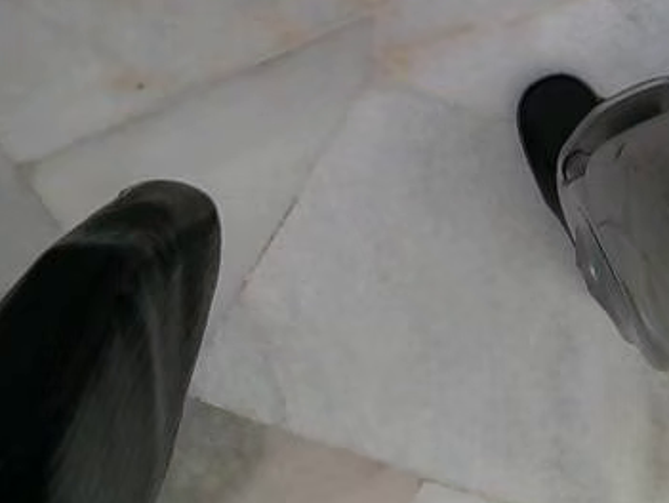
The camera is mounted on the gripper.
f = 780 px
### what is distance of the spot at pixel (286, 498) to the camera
698 mm.

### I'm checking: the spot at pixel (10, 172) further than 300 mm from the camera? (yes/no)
Yes.

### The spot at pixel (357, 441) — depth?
670 mm.

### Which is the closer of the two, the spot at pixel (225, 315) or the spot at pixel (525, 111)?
The spot at pixel (525, 111).

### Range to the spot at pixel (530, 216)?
595 mm.

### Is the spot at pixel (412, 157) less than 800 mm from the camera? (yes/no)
Yes.

